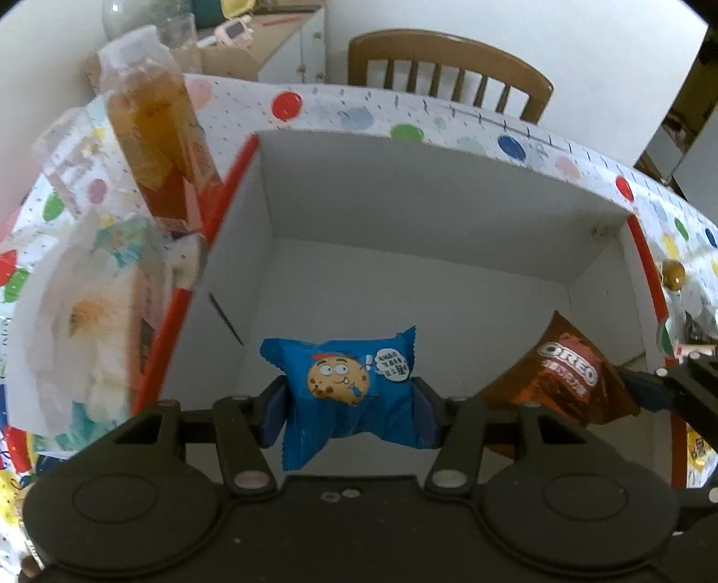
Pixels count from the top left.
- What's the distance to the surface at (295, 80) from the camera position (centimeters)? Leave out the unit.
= 60.3
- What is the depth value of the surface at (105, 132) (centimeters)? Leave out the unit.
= 28.8
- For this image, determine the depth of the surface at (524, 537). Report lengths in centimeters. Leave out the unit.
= 4.1
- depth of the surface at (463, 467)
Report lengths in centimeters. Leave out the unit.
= 6.3
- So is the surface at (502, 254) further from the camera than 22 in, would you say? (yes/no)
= no
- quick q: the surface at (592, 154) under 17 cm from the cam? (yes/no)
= no
